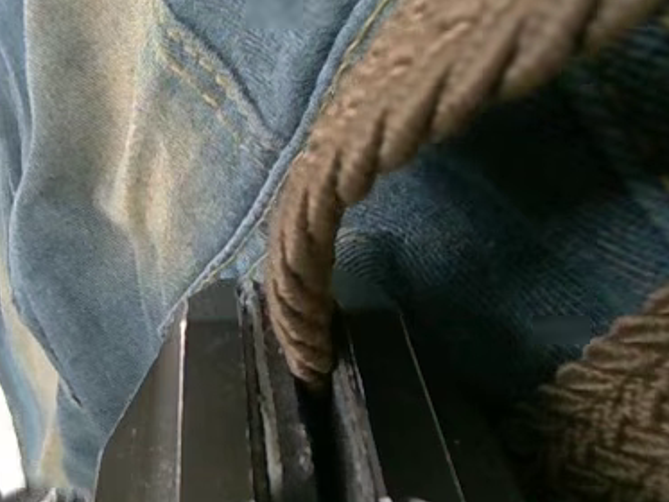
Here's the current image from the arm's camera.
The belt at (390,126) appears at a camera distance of 63 mm.
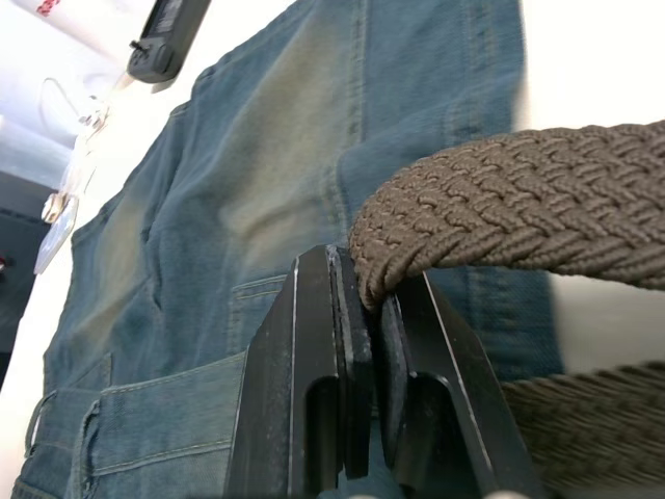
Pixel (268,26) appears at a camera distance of 304 mm.
